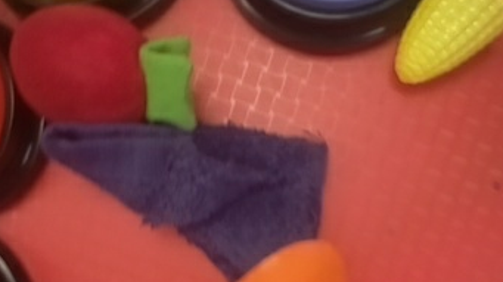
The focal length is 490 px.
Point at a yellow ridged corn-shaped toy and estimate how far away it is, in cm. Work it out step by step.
Position in the image: (463, 11)
Opposite edges: (419, 4), (471, 56)
Size in pixels = √((471 − 419)² + (56 − 4)²) = 74 px
True size ≈ 2.7 cm
Distance from the camera = focal length × true size / size in pixels = 490 × 2.7 / 74 = 17.9 cm
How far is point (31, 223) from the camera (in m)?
0.200
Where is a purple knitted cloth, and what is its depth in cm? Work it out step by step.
Position in the image: (235, 188)
Opposite edges: (85, 178), (319, 219)
Size in pixels = √((319 − 85)² + (219 − 178)²) = 238 px
True size ≈ 8.8 cm
Distance from the camera = focal length × true size / size in pixels = 490 × 8.8 / 238 = 18.1 cm
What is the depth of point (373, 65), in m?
0.195
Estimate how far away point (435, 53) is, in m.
0.174
